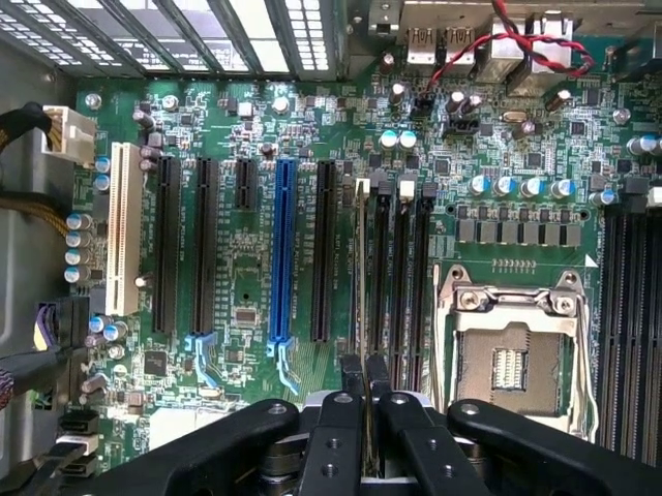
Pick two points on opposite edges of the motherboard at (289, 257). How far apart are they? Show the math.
True size ≈ 27.3 cm
Endpoints: (67, 271), (604, 238)
Size in pixels = sqrt((604 - 67)^2 + (271 - 238)^2) = 538 px
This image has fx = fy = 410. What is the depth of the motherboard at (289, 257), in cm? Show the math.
Distance from the camera = focal length * true size / size in pixels = 410 * 27.3 / 538 = 20.8 cm
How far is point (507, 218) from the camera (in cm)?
20.4
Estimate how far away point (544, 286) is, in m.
0.20
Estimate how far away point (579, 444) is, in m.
0.09
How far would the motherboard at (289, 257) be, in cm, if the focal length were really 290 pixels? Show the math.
Distance from the camera = focal length * true size / size in pixels = 290 * 27.3 / 538 = 14.7 cm
